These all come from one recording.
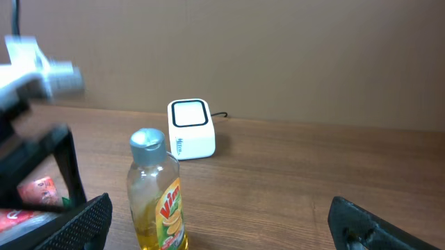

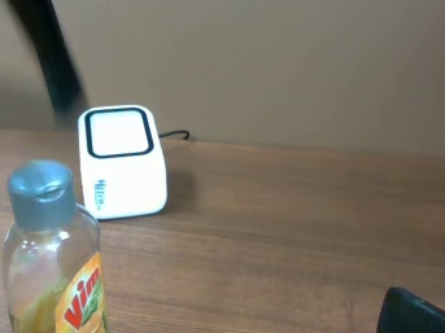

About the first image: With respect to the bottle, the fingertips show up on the right side of the frame.
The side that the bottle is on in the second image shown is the left.
